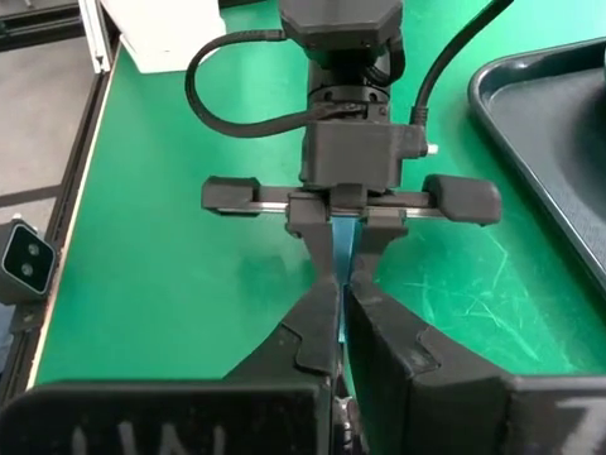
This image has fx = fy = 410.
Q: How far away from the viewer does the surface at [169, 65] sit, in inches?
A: about 19.3 in
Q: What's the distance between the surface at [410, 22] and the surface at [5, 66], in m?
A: about 2.594 m
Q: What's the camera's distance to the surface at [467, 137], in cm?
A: about 36.7 cm
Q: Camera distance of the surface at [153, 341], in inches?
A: about 11.3 in
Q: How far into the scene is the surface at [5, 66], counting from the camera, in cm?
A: about 226.7 cm
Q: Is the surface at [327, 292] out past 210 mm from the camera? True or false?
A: false
